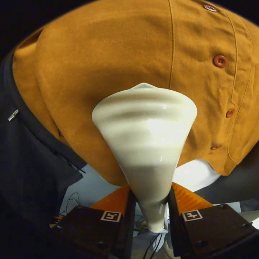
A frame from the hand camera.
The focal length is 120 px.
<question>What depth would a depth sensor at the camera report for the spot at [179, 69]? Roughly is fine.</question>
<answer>0.09 m</answer>
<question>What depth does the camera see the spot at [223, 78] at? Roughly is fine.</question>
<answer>0.09 m</answer>
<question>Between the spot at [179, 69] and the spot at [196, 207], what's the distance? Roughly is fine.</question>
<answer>0.14 m</answer>
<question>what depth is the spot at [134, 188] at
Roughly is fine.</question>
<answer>0.11 m</answer>
